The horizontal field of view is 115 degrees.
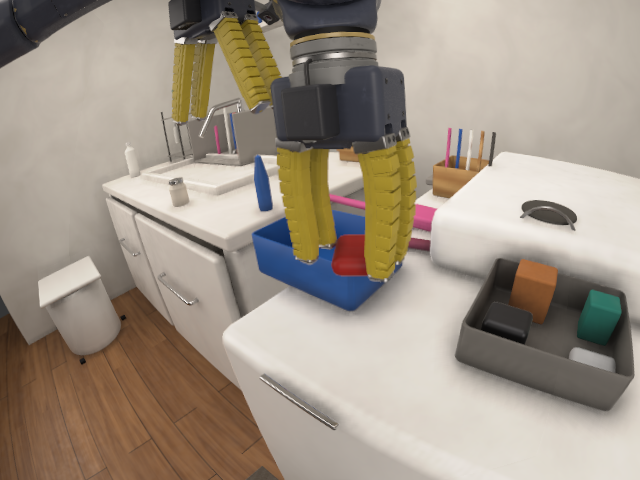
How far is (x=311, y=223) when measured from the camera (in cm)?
26.8

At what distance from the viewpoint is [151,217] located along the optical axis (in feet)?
6.56

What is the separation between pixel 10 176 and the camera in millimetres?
1310

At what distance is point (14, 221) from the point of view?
4.553 feet

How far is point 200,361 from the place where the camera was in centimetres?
148.8

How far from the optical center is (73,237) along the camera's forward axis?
5.743 feet

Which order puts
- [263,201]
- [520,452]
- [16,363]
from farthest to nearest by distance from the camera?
[16,363]
[263,201]
[520,452]

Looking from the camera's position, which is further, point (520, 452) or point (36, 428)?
point (36, 428)

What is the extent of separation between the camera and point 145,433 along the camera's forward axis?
1071 millimetres

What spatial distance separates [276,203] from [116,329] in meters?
1.54

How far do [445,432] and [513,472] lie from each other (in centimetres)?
8.5

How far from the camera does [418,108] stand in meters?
1.72

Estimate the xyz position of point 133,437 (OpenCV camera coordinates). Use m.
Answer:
(-0.817, 0.865, 1.043)

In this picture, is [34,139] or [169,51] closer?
[34,139]

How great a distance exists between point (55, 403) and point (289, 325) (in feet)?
5.66

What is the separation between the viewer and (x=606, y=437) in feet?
0.63

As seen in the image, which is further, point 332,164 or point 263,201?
point 332,164

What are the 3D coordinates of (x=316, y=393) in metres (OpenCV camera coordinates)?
(-0.004, 0.176, 0.337)

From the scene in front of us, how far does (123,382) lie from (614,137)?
278.4cm

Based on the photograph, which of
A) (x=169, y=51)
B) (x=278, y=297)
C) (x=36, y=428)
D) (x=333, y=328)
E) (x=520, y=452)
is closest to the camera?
(x=520, y=452)

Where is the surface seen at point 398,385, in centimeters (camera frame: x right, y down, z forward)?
(8.9, 16.6, 33.0)

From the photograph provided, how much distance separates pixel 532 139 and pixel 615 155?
47.2 centimetres

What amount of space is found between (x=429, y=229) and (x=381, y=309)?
281 millimetres
